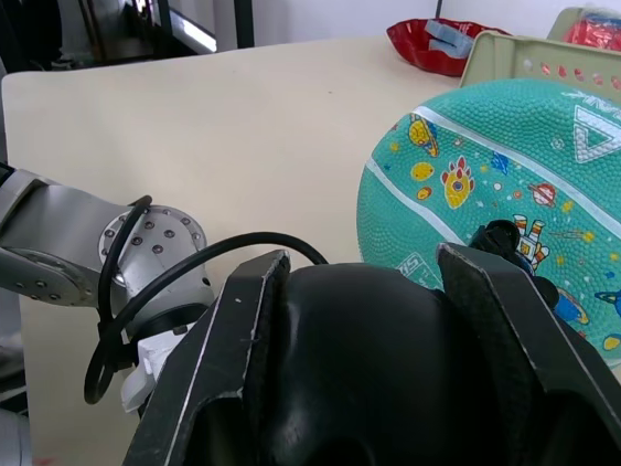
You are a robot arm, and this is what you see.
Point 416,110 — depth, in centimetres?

~25.4 cm

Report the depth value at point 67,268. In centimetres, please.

~23.0 cm

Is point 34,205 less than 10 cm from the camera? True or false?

false

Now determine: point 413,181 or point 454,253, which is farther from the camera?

point 413,181

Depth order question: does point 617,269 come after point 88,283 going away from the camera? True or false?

false

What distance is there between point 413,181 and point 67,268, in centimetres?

~19.4 cm

